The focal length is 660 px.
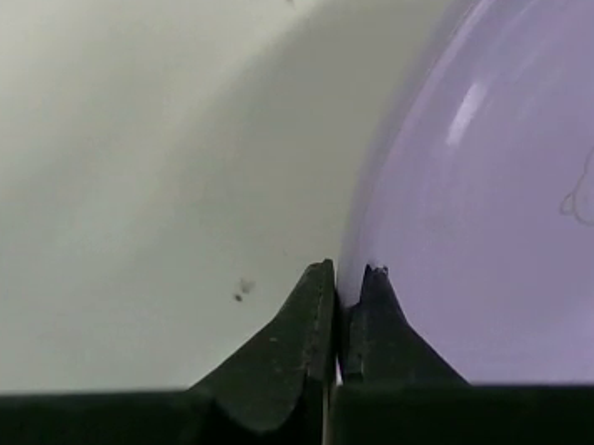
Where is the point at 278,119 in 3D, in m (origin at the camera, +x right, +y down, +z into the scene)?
(-0.007, -0.041, 0.264)

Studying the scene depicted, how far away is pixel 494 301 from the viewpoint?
19.5cm

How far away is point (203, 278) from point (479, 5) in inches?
7.34

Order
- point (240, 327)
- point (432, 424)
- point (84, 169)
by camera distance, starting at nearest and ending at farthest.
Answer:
1. point (432, 424)
2. point (84, 169)
3. point (240, 327)

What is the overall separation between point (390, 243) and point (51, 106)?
0.16 meters

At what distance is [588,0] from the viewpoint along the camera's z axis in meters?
0.15

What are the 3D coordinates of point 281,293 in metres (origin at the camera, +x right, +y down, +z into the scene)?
(-0.006, 0.031, 0.292)

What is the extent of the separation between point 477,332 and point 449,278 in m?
0.03

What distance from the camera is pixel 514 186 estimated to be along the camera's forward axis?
175 millimetres

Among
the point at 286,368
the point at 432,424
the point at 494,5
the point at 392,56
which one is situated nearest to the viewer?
the point at 432,424

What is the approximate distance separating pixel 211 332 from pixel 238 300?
20 millimetres

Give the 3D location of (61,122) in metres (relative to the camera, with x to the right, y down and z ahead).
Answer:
(-0.091, -0.039, 0.268)

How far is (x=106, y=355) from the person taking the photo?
12.01 inches

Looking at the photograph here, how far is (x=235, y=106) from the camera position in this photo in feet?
0.86

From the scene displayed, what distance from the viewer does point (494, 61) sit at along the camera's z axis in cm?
15.0

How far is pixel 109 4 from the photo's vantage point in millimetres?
251

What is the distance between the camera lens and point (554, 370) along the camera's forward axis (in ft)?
0.70

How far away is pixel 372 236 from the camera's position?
0.17 meters

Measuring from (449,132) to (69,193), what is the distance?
175 mm

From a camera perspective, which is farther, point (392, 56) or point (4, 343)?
point (4, 343)

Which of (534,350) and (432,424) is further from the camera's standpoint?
(534,350)

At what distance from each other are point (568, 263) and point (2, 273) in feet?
0.75

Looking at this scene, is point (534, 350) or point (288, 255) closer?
point (534, 350)
